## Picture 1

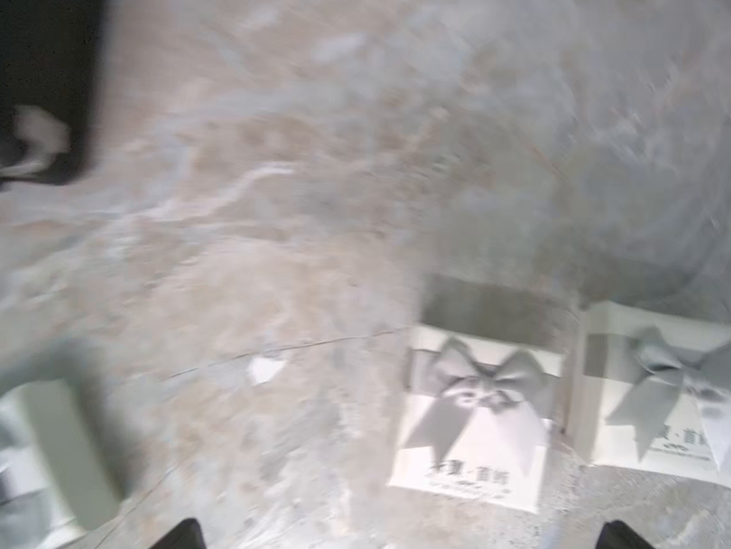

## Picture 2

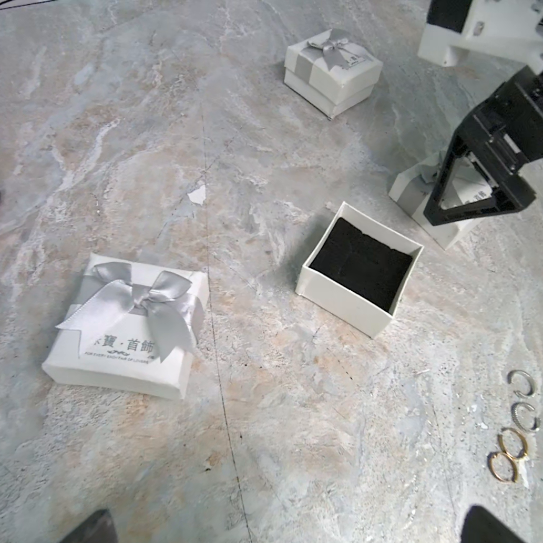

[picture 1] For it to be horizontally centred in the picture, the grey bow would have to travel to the left.
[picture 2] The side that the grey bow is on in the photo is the left.
